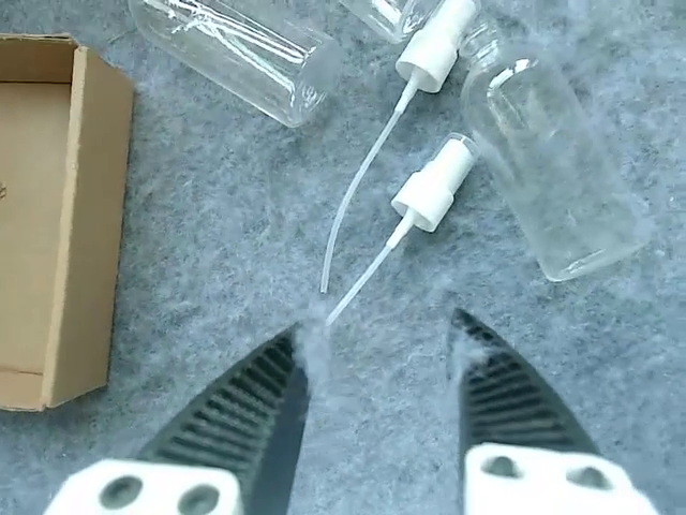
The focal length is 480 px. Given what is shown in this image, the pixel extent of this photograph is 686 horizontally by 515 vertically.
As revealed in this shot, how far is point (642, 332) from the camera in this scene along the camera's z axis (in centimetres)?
20.9

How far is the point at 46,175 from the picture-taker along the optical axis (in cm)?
25.1

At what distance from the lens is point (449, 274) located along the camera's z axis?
0.221 metres

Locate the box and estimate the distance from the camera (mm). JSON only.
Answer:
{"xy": [65, 216], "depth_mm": 210}

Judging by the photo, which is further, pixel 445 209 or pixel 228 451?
pixel 445 209

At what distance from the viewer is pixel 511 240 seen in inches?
8.60

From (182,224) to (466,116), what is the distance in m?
0.146

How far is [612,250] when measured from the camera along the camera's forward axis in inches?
8.37

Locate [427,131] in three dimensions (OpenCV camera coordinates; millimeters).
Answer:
(39, -58, 225)

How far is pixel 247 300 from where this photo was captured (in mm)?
234

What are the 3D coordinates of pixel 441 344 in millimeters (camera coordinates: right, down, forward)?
(45, 41, 221)

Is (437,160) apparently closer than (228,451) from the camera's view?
No

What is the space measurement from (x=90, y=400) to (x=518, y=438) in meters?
0.226

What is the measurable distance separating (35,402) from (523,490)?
0.208 metres

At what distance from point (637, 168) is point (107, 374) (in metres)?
0.265

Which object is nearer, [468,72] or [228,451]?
[228,451]

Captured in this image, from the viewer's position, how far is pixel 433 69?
8.25 inches

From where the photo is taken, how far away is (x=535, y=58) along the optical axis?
0.219m
